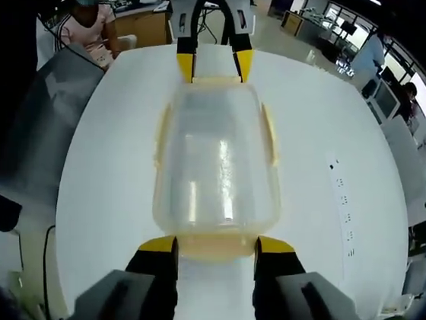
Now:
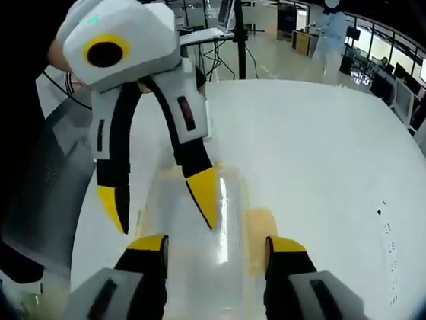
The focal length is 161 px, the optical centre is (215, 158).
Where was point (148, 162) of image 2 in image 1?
[137, 101]
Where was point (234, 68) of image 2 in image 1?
[218, 34]
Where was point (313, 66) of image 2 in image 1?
[299, 46]
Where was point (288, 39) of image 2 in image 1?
[279, 17]
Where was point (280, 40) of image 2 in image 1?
[270, 16]
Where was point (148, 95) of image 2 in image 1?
[137, 49]
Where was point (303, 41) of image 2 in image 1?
[294, 22]
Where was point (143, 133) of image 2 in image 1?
[132, 79]
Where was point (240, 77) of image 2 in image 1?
[222, 43]
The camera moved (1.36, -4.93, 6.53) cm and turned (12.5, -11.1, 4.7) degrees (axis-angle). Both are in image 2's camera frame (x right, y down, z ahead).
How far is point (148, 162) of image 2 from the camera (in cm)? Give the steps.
Same point in image 1: (137, 101)
Lens distortion: too large to triangulate
Estimated depth ~ 29.4 cm
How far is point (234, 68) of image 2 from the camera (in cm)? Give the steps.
Same point in image 1: (218, 34)
Lens distortion: too large to triangulate
Estimated depth ~ 225.0 cm
